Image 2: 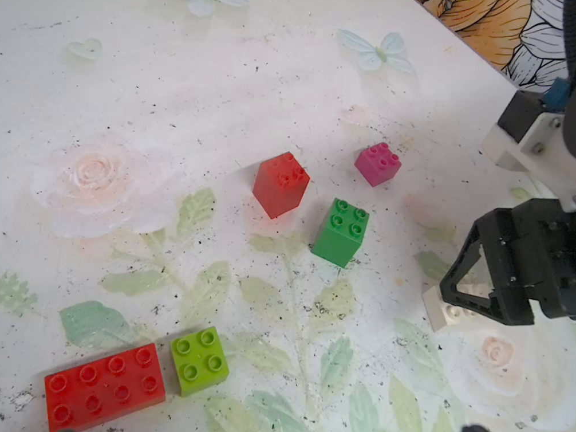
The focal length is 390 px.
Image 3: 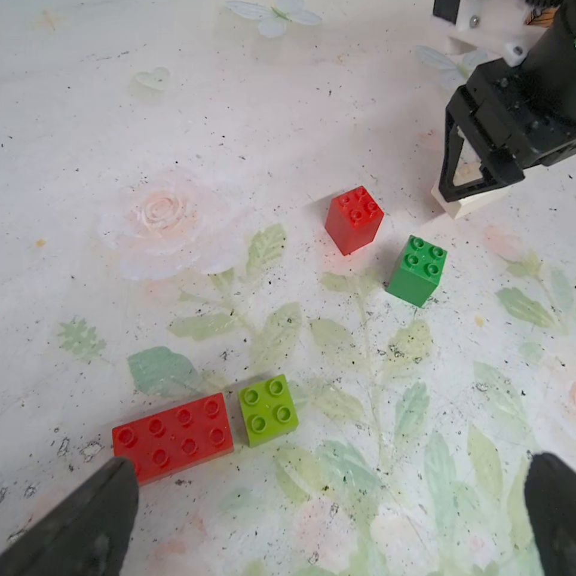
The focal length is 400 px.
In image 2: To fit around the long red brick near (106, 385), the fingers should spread 1.3 in.
